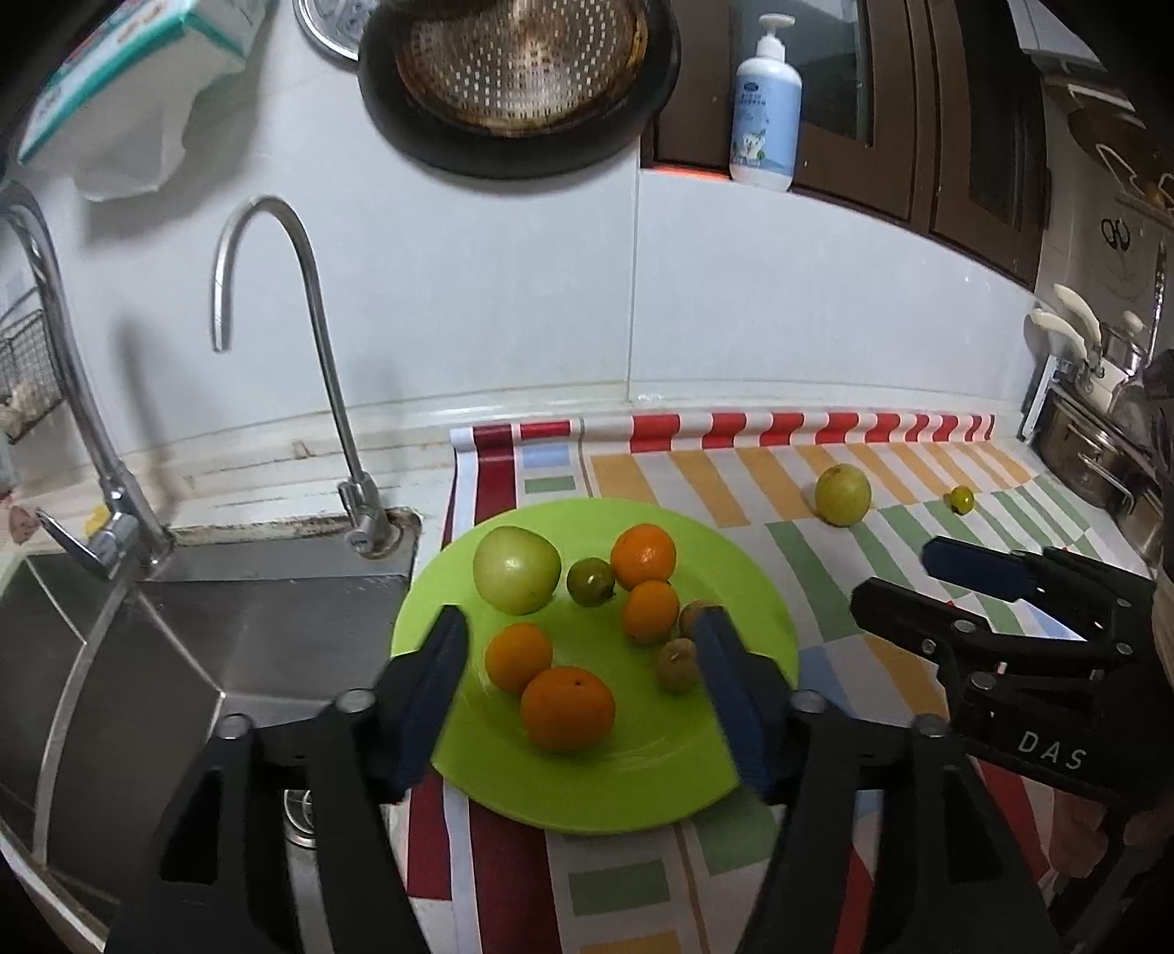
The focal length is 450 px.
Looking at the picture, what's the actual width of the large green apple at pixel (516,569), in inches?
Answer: It measures about 1.9 in.
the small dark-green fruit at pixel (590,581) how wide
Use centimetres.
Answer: 2.8 cm, roughly.
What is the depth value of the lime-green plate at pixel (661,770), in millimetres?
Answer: Its depth is about 175 mm.
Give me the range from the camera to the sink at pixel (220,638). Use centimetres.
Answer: 25.1 cm.
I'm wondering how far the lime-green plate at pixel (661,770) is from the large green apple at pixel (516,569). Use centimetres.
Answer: Around 12.6 cm.
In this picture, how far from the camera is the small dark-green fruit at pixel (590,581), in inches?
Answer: About 9.9 in from the camera.
